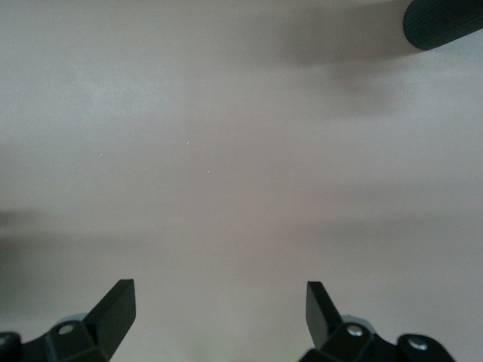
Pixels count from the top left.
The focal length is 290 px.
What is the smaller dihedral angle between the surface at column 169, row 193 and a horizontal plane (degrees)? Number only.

0

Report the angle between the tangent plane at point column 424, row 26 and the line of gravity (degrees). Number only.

8

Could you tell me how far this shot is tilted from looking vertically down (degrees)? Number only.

11

